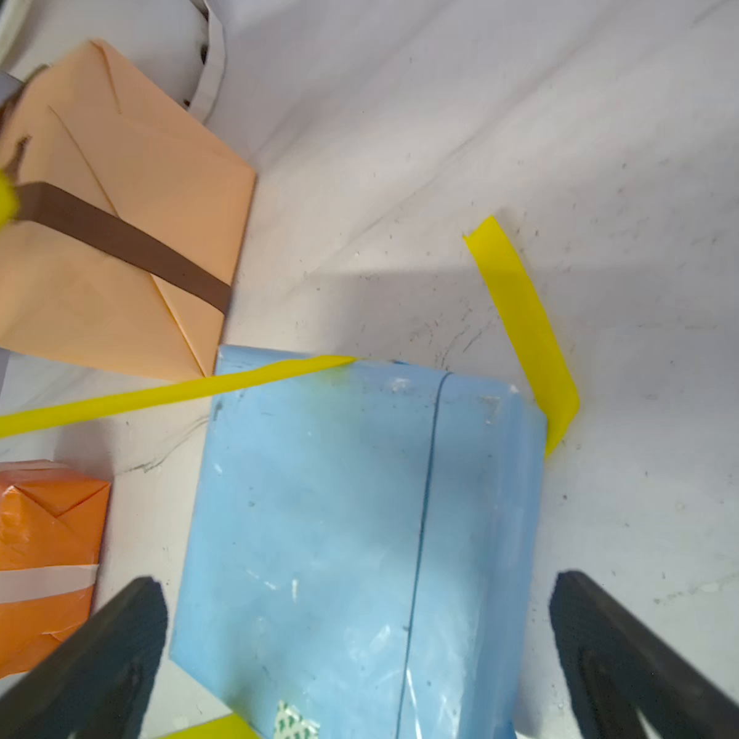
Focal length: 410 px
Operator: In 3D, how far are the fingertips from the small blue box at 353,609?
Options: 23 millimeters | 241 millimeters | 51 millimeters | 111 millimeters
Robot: 51 millimeters
